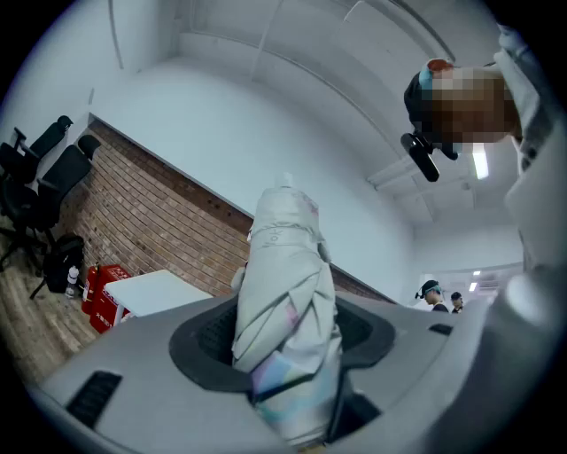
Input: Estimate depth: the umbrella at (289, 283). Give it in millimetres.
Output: 81
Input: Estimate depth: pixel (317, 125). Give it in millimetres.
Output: 1563
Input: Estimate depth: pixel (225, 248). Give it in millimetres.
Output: 1006
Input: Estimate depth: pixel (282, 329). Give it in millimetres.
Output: 66
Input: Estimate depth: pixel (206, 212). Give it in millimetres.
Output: 999
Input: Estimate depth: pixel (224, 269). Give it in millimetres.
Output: 972
